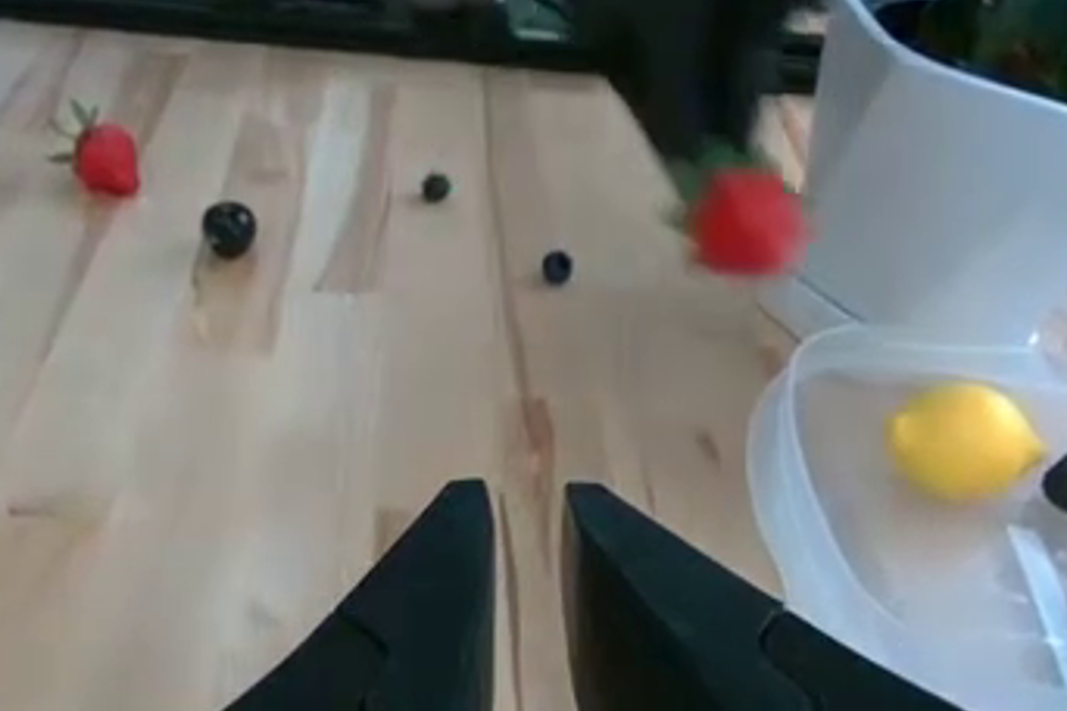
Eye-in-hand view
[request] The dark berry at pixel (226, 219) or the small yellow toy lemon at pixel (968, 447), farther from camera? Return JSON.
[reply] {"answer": "dark berry"}
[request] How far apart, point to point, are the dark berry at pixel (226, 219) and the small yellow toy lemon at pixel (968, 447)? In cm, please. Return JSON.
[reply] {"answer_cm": 31.6}
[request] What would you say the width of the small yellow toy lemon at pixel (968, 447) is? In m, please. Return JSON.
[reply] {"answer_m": 0.046}
